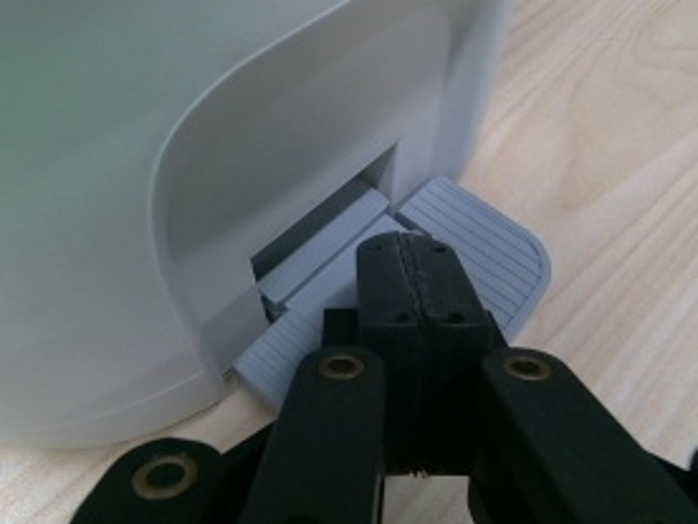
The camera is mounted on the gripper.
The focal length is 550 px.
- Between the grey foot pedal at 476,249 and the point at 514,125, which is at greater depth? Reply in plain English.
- That would be the point at 514,125.
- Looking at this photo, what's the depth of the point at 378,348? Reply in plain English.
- 7.9 cm or so.
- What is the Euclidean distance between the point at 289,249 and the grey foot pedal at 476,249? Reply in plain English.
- Close to 4.2 cm.
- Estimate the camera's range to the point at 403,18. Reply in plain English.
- I'd estimate 8.6 cm.
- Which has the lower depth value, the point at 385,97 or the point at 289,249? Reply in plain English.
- The point at 385,97 sits closer.
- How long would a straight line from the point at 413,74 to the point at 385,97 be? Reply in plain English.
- The distance is about 0.8 cm.
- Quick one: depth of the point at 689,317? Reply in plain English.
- I'd say 12.4 cm.
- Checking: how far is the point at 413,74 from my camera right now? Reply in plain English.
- Depth: 10.1 cm.
